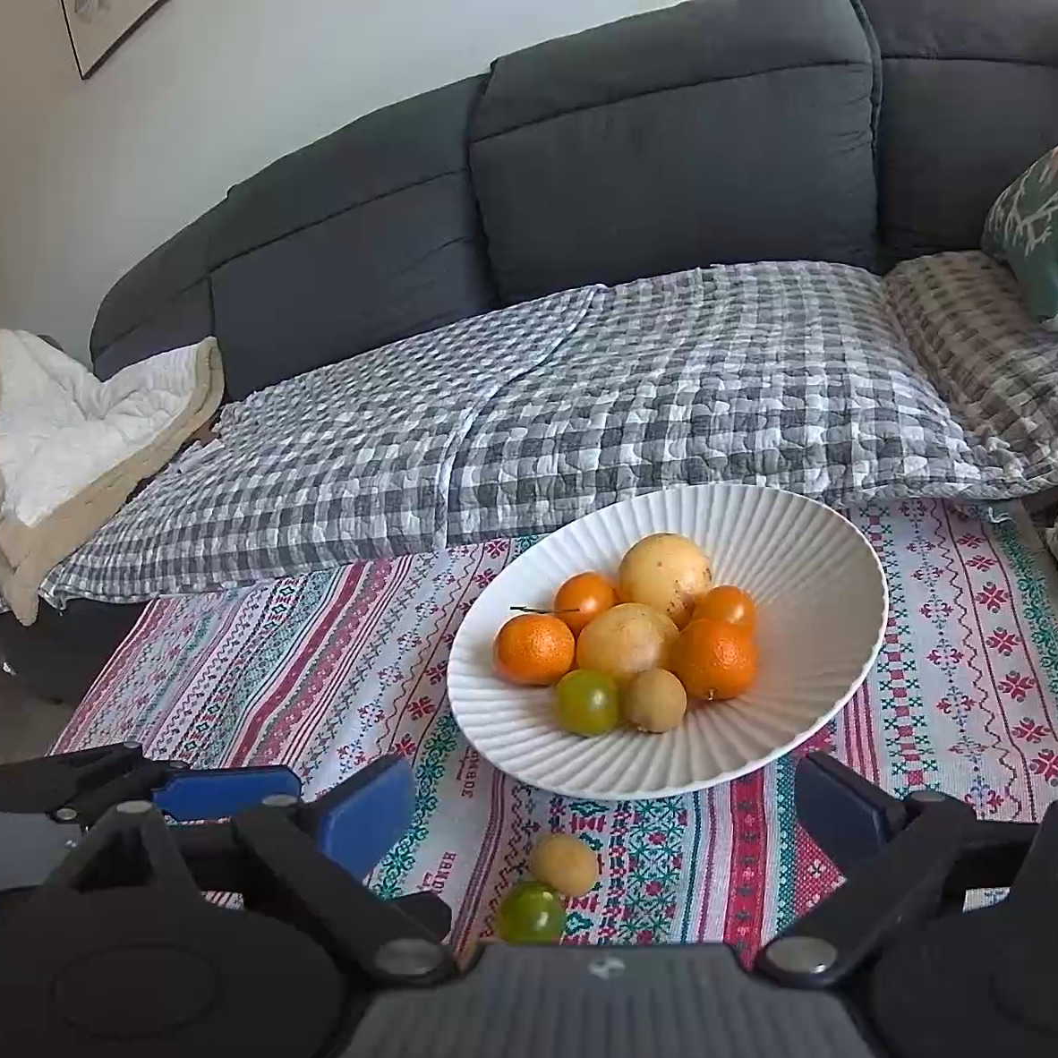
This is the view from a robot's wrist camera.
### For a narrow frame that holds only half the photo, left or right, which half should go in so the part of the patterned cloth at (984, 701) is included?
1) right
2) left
1

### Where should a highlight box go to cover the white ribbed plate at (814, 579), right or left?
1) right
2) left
1

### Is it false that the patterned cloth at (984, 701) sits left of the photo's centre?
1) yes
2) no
1

